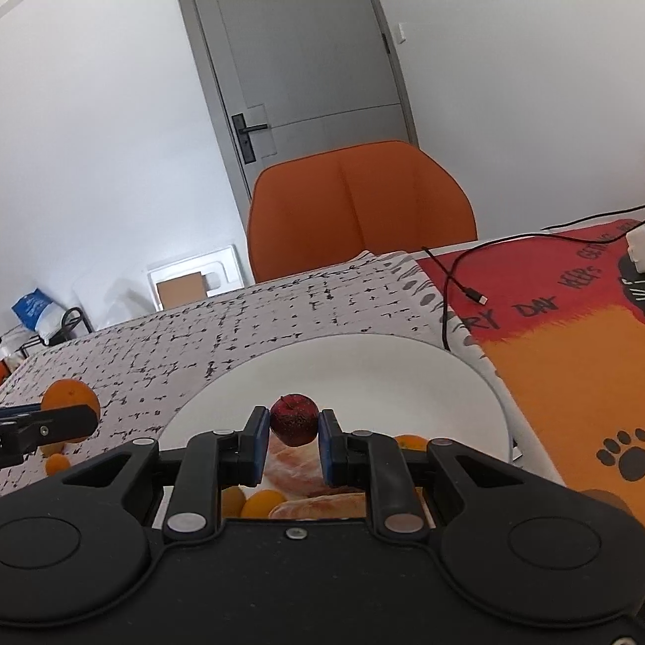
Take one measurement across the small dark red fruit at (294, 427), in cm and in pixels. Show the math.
Real size ~ 2.0 cm
Edges: (294, 394), (294, 447)
Size in pixels = 447 - 394 = 53 px
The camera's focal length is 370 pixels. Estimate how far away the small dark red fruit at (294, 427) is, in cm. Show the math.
Distance from the camera = focal length * real size / size in pixels = 370 * 2.0 / 53 = 14.0 cm
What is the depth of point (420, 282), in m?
0.389
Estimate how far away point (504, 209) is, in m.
0.990
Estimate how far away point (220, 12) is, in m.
1.193
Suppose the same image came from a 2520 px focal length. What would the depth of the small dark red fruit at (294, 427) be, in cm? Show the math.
Distance from the camera = focal length * real size / size in pixels = 2520 * 2.0 / 53 = 95.1 cm
